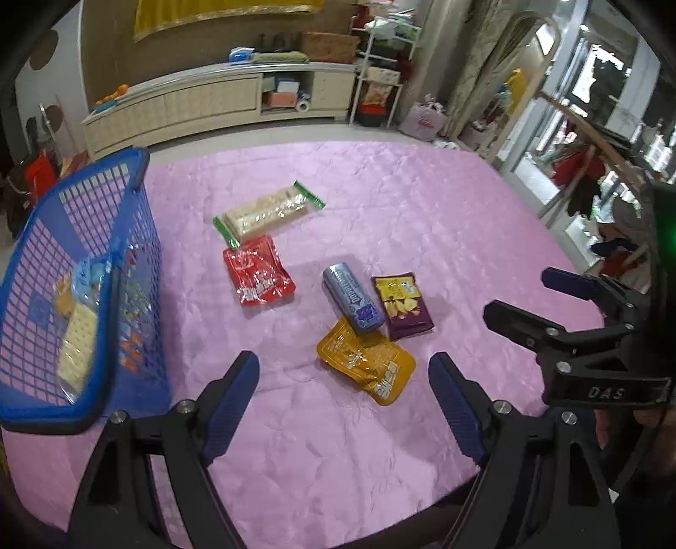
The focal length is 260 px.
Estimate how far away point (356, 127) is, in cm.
144.2
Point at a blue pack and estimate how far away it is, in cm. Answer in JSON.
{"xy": [353, 302], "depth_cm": 24.4}
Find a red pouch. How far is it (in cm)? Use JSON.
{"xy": [259, 277], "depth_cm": 25.4}
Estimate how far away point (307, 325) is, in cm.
24.4
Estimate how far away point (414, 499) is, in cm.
16.4
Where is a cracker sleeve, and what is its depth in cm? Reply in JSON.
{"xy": [268, 213], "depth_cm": 30.1}
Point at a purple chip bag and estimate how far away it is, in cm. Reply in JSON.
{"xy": [402, 305], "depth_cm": 26.7}
